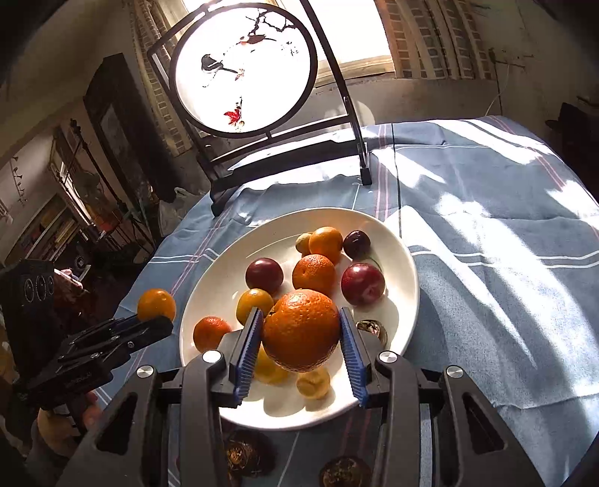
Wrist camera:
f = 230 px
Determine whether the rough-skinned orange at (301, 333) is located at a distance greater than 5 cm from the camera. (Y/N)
Y
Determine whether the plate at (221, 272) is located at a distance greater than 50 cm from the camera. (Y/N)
N
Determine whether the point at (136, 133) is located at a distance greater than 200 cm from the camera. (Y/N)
N
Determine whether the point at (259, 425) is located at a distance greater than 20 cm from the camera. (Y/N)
N
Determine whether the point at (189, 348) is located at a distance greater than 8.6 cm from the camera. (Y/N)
Y
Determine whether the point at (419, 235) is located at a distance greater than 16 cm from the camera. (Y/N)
Y
